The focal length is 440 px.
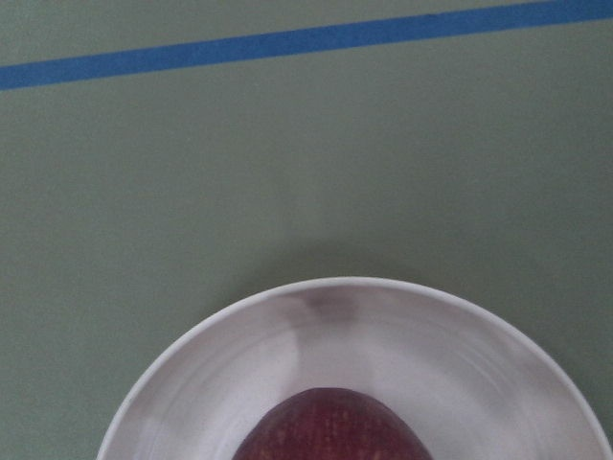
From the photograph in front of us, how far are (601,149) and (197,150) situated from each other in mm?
159

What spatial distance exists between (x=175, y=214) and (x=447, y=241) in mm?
110

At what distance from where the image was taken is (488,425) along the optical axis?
17.2 centimetres

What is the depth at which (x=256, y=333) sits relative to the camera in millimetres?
170

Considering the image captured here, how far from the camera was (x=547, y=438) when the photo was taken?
0.544ft

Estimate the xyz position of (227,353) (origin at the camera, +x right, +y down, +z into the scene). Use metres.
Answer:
(-0.030, 0.047, 0.171)

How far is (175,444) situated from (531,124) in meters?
0.190

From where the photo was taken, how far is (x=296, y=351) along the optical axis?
0.175 m

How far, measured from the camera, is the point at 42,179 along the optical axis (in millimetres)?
184

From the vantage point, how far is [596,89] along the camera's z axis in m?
0.172

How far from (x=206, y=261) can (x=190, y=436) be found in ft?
0.232

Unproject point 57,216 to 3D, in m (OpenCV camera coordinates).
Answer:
(-0.103, -0.007, 0.184)

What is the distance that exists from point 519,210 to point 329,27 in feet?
0.343

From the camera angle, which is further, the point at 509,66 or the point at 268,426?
the point at 509,66

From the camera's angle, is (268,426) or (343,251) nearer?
(268,426)

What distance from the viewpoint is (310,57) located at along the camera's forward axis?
177 mm

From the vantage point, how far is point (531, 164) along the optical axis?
0.573ft

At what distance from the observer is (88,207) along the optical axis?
18.3cm

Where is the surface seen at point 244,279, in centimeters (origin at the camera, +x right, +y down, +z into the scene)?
(-2.5, 1.9, 18.2)

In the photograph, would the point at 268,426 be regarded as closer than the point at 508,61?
Yes

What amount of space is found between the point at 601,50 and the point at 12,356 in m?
0.270
